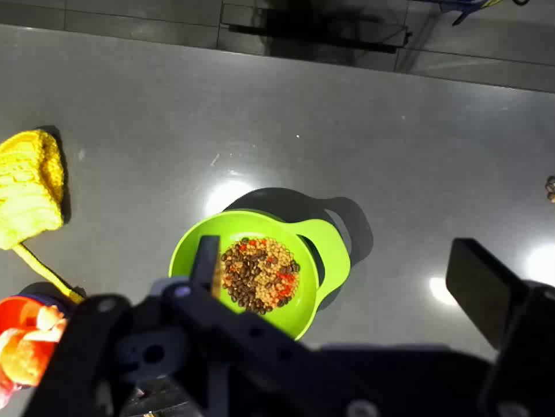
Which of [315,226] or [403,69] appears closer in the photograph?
[315,226]

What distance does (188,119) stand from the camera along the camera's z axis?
58.2cm

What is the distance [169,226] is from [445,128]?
39.4 cm

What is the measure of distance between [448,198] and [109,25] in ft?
4.071

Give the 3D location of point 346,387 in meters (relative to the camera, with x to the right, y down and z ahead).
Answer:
(0.012, 0.031, 0.074)

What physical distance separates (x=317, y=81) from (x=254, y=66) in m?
0.085

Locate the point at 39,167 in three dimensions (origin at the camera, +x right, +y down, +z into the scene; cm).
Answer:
(-34.2, -5.8, 59.2)

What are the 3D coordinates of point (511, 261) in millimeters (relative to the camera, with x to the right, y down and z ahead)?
(294, 67, 548)

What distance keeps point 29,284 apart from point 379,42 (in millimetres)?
1086

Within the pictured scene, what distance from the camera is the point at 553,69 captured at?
1184 mm

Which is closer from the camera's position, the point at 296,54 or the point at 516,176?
the point at 516,176

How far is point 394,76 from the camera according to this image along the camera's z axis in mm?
534

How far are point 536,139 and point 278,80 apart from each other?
0.321 metres

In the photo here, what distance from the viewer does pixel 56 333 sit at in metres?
0.574

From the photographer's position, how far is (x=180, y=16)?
4.298 ft

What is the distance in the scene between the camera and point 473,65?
1215 mm

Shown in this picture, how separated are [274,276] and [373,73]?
0.292m

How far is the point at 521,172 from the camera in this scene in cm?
53.0

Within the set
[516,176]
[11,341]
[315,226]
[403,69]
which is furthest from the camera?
[403,69]

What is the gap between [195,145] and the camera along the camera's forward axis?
0.587 metres

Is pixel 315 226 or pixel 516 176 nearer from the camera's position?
pixel 315 226

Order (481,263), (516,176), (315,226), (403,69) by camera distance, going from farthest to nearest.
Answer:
(403,69) > (516,176) > (315,226) > (481,263)

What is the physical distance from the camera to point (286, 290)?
1.892 ft
